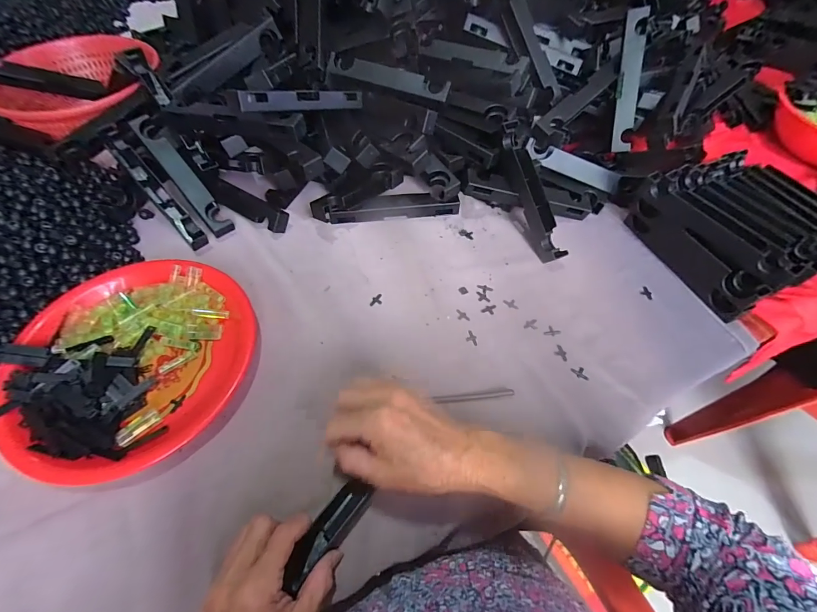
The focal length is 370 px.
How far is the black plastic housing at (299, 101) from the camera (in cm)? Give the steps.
Edge pixels: (238, 102), (362, 99)
Actual size ~ 17.0 cm
Apparent size = sqrt((362 - 238)**2 + (102 - 99)**2) = 124 px
Distance = focal length * actual size / apparent size = 370 * 17.0 / 124 = 50.7 cm
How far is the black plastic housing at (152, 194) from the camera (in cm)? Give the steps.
Edge pixels: (112, 143), (204, 247)
Actual size ~ 19.7 cm
Apparent size = sqrt((204 - 112)**2 + (247 - 143)**2) = 139 px
Distance = focal length * actual size / apparent size = 370 * 19.7 / 139 = 52.4 cm
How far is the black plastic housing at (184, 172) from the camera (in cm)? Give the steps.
Edge pixels: (141, 116), (225, 234)
Actual size ~ 21.0 cm
Apparent size = sqrt((225 - 141)**2 + (234 - 116)**2) = 145 px
Distance = focal length * actual size / apparent size = 370 * 21.0 / 145 = 53.6 cm
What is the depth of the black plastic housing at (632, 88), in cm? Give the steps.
Edge pixels: (638, 7), (620, 151)
Actual size ~ 22.9 cm
Apparent size = sqrt((638 - 620)**2 + (151 - 7)**2) = 145 px
Distance = focal length * actual size / apparent size = 370 * 22.9 / 145 = 58.4 cm
